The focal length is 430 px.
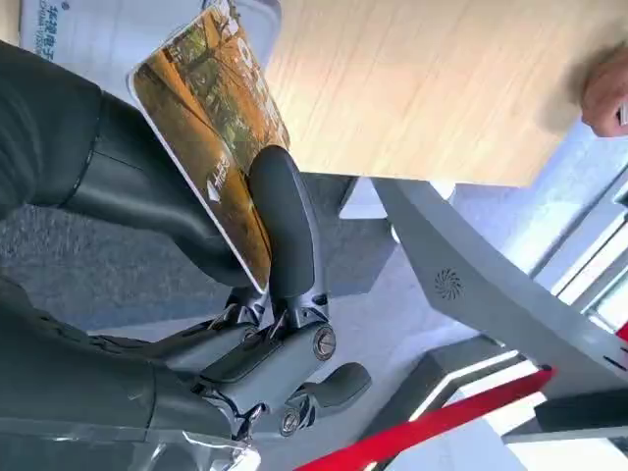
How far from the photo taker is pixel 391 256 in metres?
2.26

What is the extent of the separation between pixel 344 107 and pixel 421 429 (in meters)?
0.89

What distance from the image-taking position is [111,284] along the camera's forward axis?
4.660 ft

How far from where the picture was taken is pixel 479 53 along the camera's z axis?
0.40 metres

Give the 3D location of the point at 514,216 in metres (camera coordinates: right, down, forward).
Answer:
(1.272, -0.122, 2.752)

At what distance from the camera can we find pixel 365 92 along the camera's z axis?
358 mm

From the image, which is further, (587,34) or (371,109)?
(587,34)

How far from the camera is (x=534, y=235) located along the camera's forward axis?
3137 mm

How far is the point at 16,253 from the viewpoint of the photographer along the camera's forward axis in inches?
45.34

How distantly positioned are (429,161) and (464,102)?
0.224ft

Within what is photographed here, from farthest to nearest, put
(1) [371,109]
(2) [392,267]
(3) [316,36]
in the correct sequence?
(2) [392,267], (1) [371,109], (3) [316,36]

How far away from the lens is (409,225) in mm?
1555

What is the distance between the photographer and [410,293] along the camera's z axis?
8.761ft

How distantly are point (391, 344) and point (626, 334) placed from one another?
5.538ft

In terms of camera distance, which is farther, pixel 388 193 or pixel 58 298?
pixel 388 193

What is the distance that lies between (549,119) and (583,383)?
0.84 metres

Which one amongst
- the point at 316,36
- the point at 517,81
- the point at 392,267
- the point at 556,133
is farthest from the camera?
the point at 392,267

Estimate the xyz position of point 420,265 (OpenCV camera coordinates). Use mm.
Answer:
(374, 106, 1519)

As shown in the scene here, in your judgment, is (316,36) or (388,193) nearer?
(316,36)

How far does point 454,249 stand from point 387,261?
88.7 centimetres

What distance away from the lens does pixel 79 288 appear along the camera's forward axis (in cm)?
135.6

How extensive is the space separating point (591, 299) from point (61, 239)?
399.9cm

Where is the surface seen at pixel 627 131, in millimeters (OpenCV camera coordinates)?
(382, -127, 533)
